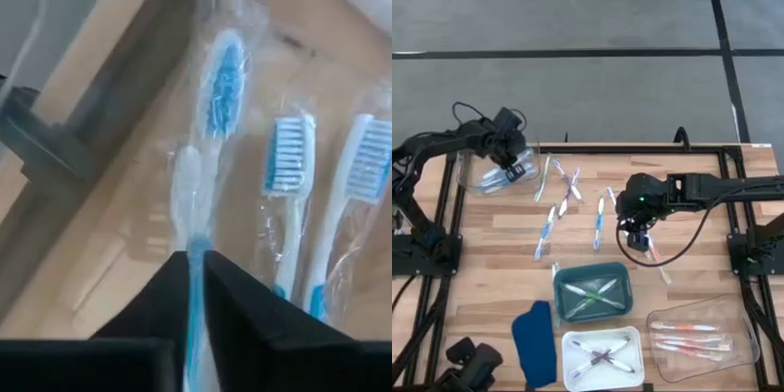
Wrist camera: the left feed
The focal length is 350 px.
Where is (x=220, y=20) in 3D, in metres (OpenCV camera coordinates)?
(0.009, -0.070, 0.142)

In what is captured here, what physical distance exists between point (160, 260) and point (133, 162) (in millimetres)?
44

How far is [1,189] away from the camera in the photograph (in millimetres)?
141

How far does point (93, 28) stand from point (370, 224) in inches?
5.34

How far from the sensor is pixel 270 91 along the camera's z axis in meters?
0.140

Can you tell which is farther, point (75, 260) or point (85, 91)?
point (75, 260)

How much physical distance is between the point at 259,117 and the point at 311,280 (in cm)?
6.7

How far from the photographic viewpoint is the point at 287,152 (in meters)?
0.134

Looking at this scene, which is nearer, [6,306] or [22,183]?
[22,183]

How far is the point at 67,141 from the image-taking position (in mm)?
138

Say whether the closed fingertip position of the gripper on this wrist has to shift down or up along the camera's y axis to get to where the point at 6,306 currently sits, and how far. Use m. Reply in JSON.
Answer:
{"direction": "down", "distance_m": 0.034}

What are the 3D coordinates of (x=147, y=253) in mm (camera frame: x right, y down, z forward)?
(-22, 25, 154)

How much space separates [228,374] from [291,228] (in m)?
0.072

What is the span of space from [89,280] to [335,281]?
0.105 m

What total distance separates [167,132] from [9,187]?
0.069 meters

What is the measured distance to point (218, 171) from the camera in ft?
0.461

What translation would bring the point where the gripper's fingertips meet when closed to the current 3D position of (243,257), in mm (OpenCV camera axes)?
(18, 5, 37)

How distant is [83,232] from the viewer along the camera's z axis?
0.157 meters

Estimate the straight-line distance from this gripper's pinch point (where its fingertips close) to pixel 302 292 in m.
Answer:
0.055

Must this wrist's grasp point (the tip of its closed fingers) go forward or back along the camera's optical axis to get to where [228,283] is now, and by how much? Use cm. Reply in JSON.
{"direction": "back", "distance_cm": 2.8}

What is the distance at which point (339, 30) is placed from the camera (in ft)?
0.453

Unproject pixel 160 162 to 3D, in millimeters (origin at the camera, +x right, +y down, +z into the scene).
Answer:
(-15, -14, 149)

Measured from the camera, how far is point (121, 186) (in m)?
0.153

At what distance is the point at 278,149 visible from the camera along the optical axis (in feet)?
0.438
